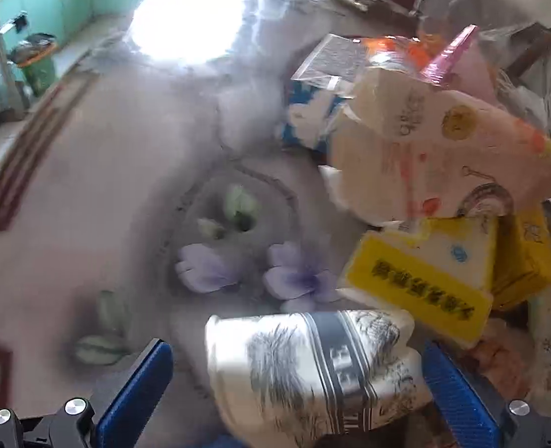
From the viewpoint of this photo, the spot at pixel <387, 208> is 5 inches away.
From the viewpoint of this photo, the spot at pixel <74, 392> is 4 inches away.
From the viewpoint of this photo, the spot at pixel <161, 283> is 5 inches away.
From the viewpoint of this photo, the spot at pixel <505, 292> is 5 inches away.
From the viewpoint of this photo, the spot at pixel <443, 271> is 4 inches away.
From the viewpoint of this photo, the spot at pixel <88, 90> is 8 inches away.
